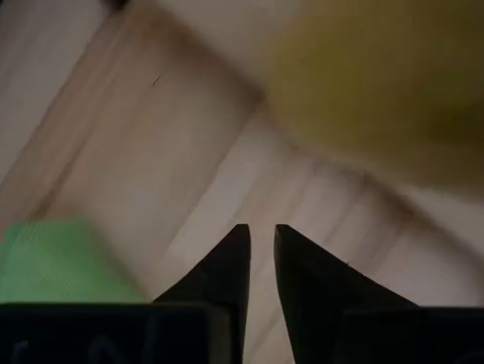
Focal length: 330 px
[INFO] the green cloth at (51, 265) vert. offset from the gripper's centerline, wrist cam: down 1.2in
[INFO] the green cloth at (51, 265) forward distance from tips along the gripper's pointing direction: 1.2in
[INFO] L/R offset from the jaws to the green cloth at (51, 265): left 3.7in
